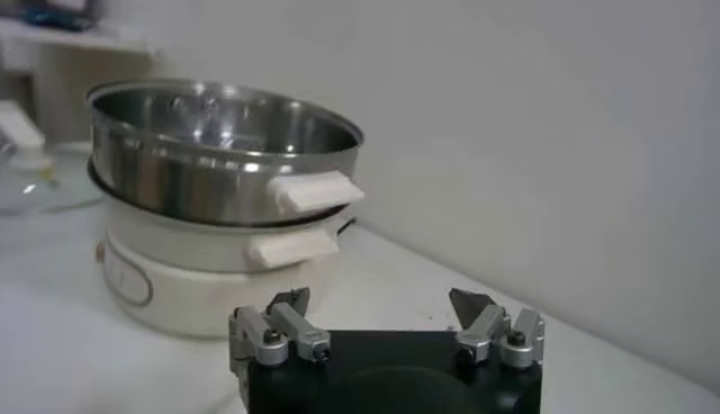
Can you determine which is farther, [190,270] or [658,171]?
[658,171]

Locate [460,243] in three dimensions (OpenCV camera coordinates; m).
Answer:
(0.165, 0.060, 0.630)

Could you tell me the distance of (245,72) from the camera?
82.1cm

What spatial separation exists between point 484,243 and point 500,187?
9.8 cm

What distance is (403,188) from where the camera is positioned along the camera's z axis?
0.668m

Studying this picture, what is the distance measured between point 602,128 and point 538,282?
0.241m

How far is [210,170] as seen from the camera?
307 millimetres

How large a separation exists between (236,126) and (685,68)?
0.544m

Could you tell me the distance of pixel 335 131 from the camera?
1.518 feet

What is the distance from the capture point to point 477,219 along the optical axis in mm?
602

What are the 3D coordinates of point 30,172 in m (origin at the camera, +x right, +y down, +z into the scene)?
(-0.510, -0.055, 0.559)

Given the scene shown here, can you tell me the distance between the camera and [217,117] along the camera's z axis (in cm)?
47.7

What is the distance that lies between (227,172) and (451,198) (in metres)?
0.405

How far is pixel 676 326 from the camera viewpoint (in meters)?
0.488

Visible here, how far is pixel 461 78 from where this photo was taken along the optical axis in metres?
0.561

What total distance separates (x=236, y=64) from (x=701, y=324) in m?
0.939

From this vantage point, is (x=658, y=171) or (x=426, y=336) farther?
(x=658, y=171)

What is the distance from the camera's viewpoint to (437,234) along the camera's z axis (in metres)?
0.650

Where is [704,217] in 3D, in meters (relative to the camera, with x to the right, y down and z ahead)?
(0.413, 0.011, 0.442)

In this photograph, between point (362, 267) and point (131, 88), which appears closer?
point (131, 88)

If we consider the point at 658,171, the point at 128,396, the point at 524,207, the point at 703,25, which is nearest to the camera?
the point at 128,396

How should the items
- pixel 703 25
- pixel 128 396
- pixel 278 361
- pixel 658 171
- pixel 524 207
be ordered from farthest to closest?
pixel 524 207 → pixel 658 171 → pixel 703 25 → pixel 128 396 → pixel 278 361

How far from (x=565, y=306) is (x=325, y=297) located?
0.365 meters
